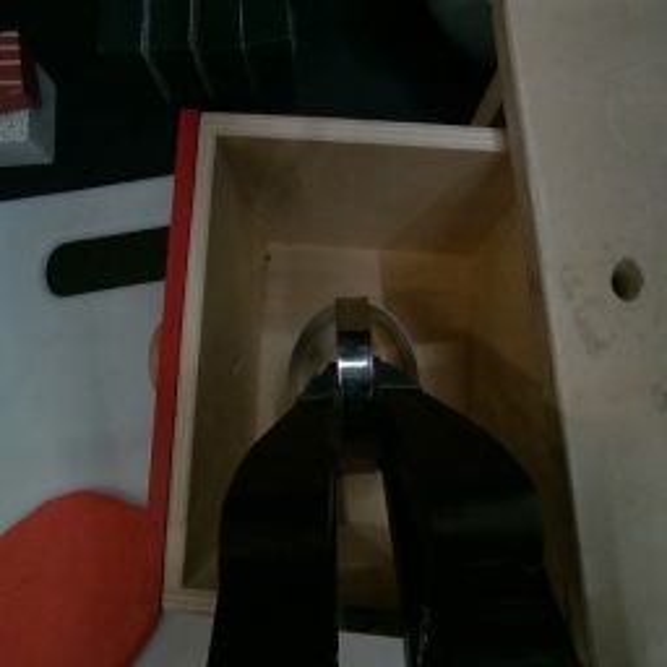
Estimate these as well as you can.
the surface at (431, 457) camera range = 3.2 inches
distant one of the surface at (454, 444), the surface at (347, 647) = the surface at (347, 647)
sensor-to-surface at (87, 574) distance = 7.4 inches
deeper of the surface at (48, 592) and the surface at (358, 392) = the surface at (48, 592)
